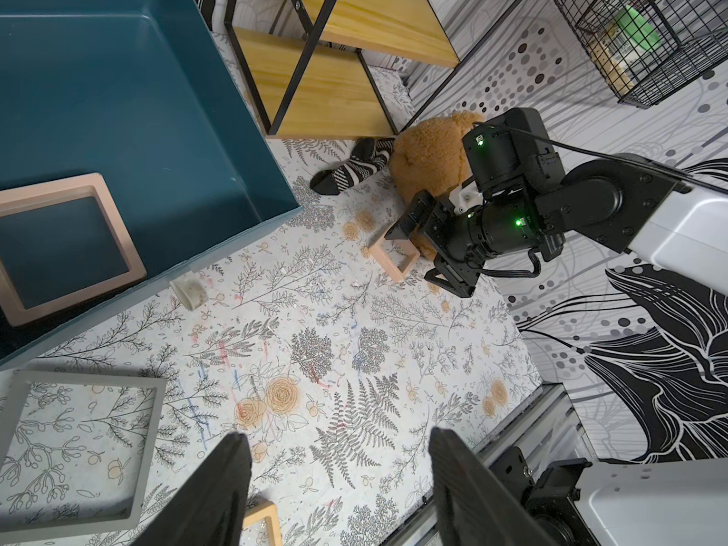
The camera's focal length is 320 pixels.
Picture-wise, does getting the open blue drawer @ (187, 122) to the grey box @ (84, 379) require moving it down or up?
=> down
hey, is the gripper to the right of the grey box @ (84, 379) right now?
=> Yep.
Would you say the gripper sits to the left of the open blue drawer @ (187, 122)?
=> Nope.
